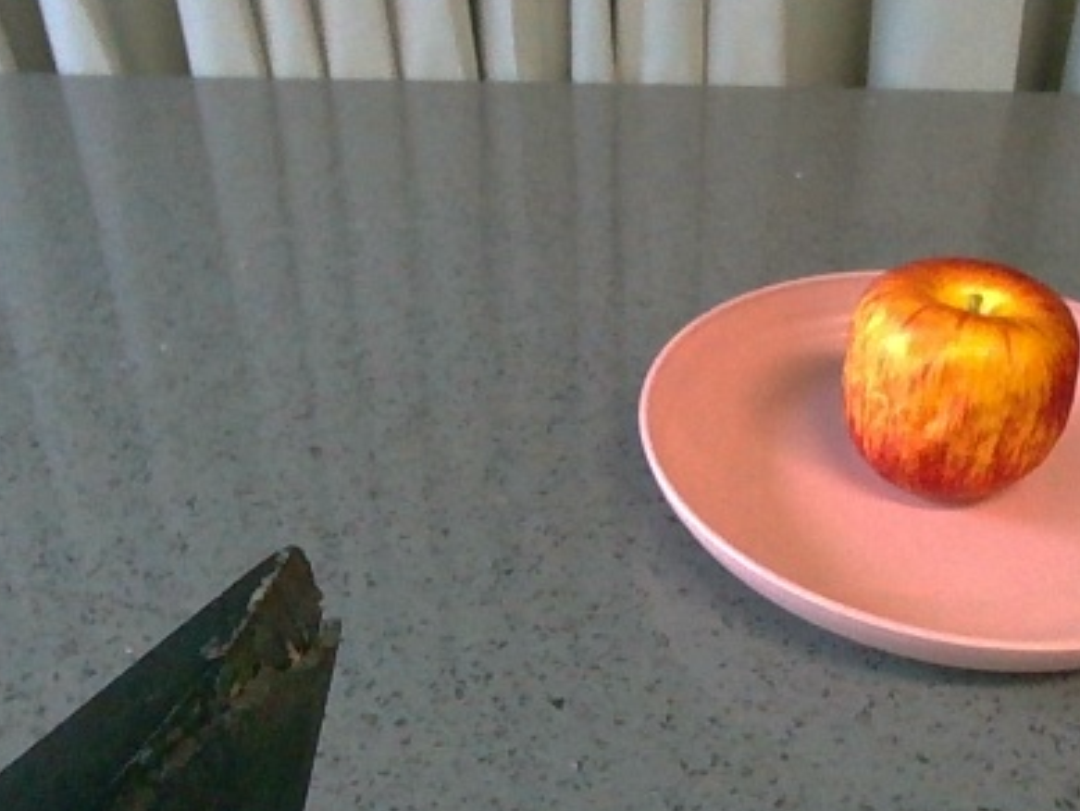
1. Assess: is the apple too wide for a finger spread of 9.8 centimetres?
No.
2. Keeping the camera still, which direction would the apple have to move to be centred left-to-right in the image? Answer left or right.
Left.
